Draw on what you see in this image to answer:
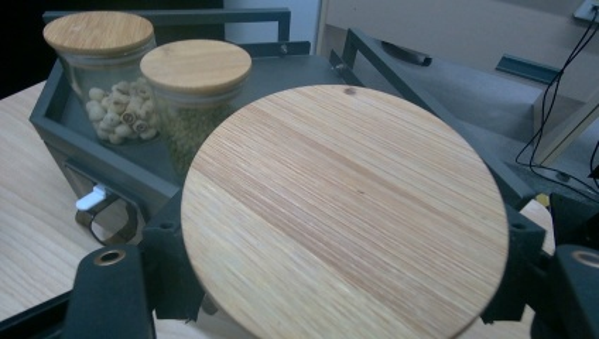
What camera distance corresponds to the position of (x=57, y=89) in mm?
258

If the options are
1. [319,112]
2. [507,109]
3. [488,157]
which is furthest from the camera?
[507,109]

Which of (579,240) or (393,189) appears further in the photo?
(579,240)

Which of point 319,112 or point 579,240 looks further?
point 579,240

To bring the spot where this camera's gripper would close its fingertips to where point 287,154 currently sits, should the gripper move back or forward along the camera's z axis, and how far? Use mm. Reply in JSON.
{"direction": "back", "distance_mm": 36}

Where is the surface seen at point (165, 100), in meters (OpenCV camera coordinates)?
(-0.076, -0.039, 0.175)

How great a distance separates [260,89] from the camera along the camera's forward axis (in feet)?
1.056

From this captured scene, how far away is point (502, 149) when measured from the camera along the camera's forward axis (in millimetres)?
1498

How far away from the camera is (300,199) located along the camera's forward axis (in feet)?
0.227

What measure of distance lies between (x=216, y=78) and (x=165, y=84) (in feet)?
0.090

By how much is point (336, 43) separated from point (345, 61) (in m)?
1.560

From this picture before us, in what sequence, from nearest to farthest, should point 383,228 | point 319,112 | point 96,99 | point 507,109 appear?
point 383,228, point 319,112, point 96,99, point 507,109

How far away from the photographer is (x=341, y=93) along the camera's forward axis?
90 millimetres

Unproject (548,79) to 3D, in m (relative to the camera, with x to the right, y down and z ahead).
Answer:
(1.053, -0.380, 1.285)

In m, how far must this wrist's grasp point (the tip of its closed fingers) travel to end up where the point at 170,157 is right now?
0.147

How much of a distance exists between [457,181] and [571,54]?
1.605 meters

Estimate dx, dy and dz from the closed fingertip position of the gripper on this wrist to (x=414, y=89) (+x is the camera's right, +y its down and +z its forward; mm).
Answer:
(85, -72, 137)

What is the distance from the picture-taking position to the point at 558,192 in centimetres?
136.1

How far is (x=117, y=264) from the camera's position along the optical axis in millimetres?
65

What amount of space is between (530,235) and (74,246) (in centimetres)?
37.5

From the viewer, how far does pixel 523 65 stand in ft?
4.303

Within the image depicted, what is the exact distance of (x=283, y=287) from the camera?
0.058 metres

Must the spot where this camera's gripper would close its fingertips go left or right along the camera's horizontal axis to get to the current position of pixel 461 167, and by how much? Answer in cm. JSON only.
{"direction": "right", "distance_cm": 3.1}

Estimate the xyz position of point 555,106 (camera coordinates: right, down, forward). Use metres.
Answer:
(1.152, -0.284, 1.368)

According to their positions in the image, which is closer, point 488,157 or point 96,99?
point 488,157

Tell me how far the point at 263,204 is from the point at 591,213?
5.643 ft
